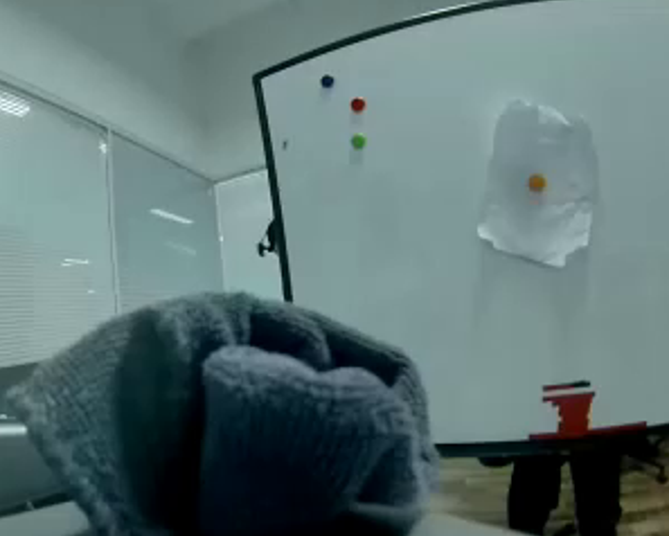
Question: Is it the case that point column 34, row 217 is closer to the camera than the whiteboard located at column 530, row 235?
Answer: No

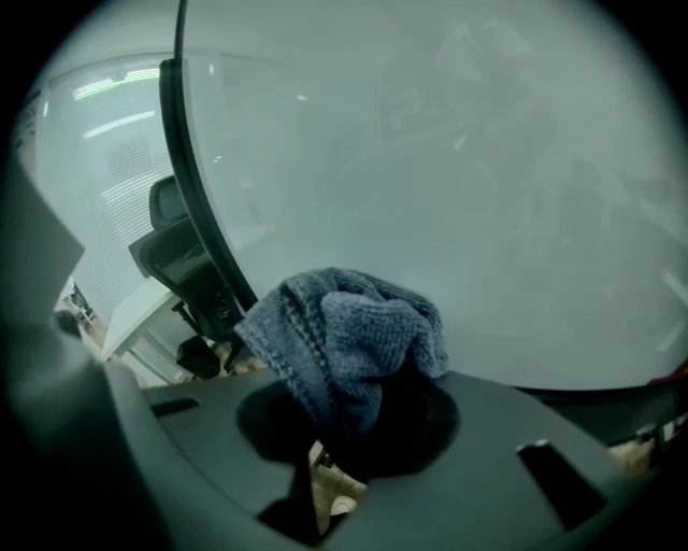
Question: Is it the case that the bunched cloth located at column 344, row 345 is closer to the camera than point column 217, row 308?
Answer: Yes

